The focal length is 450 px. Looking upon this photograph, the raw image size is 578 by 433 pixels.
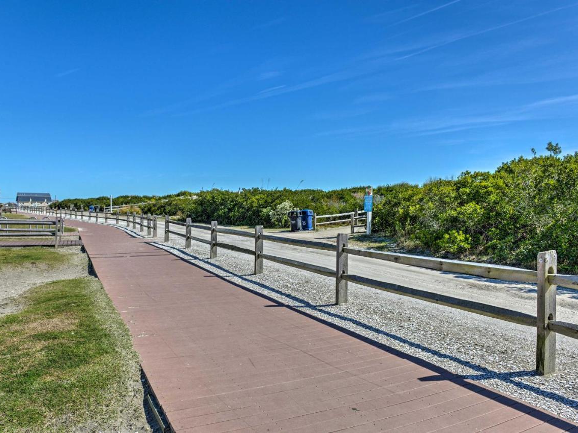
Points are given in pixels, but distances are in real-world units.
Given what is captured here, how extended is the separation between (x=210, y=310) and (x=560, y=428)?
4800mm

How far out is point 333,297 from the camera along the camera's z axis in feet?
26.5

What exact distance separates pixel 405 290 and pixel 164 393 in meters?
3.46

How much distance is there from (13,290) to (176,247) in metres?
7.84

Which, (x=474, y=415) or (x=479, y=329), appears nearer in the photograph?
(x=474, y=415)

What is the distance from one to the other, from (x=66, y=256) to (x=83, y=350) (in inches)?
435

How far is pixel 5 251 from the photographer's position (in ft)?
50.2

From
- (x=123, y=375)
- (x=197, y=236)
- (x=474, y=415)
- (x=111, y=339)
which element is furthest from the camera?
(x=197, y=236)

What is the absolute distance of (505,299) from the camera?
8.64 m

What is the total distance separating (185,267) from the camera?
11.6m

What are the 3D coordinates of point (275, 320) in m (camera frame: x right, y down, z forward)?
(-0.19, 1.48, 6.32)

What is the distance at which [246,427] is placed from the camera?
3.27 meters

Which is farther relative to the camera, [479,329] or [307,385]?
[479,329]

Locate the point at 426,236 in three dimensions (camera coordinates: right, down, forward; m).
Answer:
(4.82, 0.72, 15.72)

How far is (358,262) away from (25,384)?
1074 centimetres

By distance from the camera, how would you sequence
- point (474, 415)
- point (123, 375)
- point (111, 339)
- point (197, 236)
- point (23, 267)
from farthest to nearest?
point (197, 236), point (23, 267), point (111, 339), point (123, 375), point (474, 415)

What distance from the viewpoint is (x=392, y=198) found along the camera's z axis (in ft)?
70.9

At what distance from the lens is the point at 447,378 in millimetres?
4268

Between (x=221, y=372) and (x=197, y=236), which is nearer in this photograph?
(x=221, y=372)

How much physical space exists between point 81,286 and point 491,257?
1104 centimetres

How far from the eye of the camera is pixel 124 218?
3671 centimetres

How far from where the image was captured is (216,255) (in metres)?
13.7

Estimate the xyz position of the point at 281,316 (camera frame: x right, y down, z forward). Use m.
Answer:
(-0.11, 1.48, 6.56)
